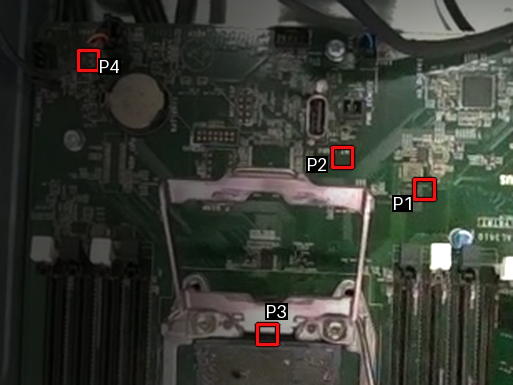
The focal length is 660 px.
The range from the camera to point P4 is 9.8 inches.
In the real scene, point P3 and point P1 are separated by 3.0 inches, point to point.
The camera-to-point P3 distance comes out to 9.1 inches.
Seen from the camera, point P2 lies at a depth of 9.4 inches.
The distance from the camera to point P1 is 9.3 inches.
